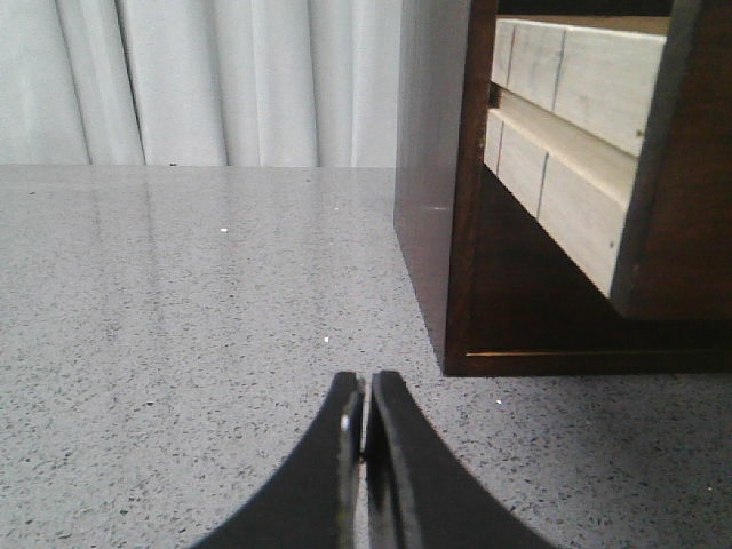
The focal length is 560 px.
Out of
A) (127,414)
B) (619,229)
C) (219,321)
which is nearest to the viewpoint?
(619,229)

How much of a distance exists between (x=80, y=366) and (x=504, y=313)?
0.229m

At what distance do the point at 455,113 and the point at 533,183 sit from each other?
8.1cm

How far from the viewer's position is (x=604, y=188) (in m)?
0.144

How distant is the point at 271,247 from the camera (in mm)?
482

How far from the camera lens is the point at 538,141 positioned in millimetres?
193

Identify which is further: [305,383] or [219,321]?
[219,321]

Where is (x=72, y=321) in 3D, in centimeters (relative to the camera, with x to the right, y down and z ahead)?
(-18.4, 4.4, 35.6)

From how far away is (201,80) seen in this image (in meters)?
0.705

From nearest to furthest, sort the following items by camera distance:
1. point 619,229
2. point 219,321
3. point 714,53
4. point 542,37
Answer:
point 714,53 → point 619,229 → point 542,37 → point 219,321

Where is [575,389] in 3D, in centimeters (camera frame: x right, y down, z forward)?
(10.8, 7.1, 29.3)

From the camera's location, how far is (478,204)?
0.267 meters

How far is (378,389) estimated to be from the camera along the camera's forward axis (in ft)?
0.334

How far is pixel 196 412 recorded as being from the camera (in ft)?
0.894

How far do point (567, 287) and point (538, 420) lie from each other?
67mm

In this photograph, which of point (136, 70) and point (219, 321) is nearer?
point (219, 321)

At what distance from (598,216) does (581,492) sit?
0.137m

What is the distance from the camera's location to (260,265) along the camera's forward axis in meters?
0.441

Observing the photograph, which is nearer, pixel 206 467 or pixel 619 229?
pixel 619 229

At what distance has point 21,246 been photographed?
0.475 meters

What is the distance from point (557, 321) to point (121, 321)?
0.260 m

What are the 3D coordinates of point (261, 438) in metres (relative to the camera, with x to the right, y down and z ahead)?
(-0.048, 0.084, 0.256)

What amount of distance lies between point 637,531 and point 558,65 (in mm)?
170
